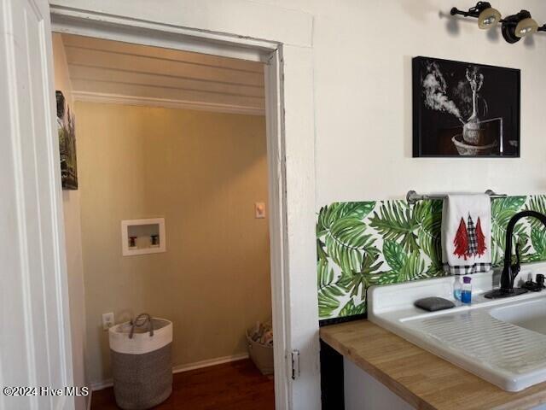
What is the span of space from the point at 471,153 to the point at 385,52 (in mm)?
517

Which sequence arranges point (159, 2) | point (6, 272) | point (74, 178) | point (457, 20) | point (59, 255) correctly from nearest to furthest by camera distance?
point (6, 272) → point (59, 255) → point (159, 2) → point (457, 20) → point (74, 178)

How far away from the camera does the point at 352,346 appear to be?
1.00 metres

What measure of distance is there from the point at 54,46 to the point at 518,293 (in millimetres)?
1992

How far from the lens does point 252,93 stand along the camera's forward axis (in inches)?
93.2

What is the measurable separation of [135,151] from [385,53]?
180 cm

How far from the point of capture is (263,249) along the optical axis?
281 cm

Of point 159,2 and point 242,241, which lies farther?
point 242,241

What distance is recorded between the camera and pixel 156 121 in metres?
2.44

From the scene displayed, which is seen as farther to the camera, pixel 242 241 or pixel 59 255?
pixel 242 241

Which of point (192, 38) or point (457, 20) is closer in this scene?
point (192, 38)

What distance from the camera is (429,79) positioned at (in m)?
1.26

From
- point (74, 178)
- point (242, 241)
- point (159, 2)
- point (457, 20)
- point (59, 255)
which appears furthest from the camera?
point (242, 241)

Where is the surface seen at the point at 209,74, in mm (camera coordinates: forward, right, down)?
(1965, -360, -737)

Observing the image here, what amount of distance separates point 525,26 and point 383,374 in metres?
1.35

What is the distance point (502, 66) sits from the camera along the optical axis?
141 centimetres

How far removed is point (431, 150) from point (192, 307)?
79.8 inches

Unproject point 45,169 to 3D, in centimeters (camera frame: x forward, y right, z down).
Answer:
(72, -47, -7)

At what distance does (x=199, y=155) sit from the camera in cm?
257

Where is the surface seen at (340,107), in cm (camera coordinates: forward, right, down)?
(116, 23, -33)

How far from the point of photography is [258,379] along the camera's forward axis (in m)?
2.46

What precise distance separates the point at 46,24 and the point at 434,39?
124 centimetres

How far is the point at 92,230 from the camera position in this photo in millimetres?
2312
